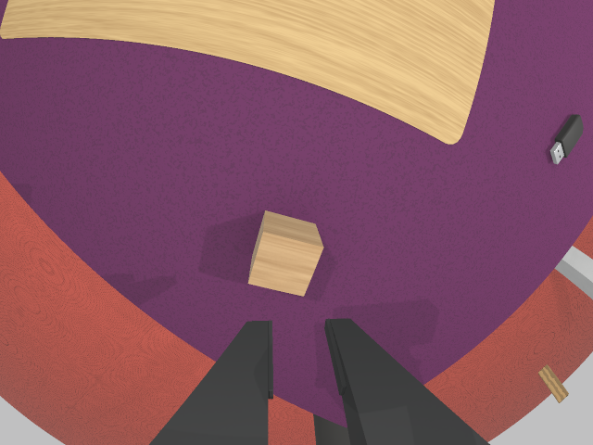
Order the point at (406,336) and the point at (466,146) by distance to the camera: which is closest? the point at (466,146)
If I'm looking through this camera, how far away is the cube at pixel (285,254)? Give it in millimeters. ~131 millimetres
Work out whether the plug at pixel (567,138) or the point at (558,309) is the more distant one. the point at (558,309)
